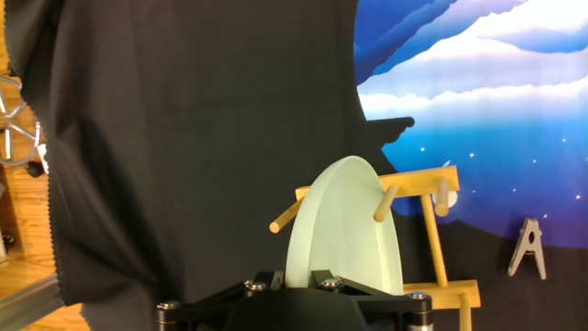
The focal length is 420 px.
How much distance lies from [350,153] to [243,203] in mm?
134

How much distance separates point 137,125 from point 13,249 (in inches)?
62.33

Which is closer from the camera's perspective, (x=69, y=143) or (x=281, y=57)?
(x=281, y=57)

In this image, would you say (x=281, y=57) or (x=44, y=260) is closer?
(x=281, y=57)

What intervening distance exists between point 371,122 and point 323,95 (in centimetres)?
5.5

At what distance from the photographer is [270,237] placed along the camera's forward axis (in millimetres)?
464

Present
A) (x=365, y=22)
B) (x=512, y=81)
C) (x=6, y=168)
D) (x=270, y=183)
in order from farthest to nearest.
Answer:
(x=6, y=168), (x=270, y=183), (x=365, y=22), (x=512, y=81)

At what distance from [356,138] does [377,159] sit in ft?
0.095

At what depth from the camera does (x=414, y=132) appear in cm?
39.6

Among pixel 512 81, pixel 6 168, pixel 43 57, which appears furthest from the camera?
pixel 6 168

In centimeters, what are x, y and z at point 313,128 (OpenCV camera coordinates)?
(2.0, -3.8, 42.6)

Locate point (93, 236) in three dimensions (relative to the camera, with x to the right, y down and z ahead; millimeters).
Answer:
(-236, 84, 495)

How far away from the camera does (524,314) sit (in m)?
0.393

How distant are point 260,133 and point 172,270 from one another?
0.209m

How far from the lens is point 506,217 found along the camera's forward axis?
1.257ft

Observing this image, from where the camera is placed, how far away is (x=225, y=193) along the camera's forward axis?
0.472m

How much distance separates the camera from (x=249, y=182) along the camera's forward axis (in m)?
0.460

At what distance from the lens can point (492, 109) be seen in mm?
371

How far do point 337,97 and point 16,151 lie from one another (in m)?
1.611

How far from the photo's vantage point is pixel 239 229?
47.5 centimetres

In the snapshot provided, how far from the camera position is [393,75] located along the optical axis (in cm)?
39.3

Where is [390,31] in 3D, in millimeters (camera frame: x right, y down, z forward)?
(89, -123, 387)

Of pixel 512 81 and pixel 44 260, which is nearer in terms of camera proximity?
pixel 512 81
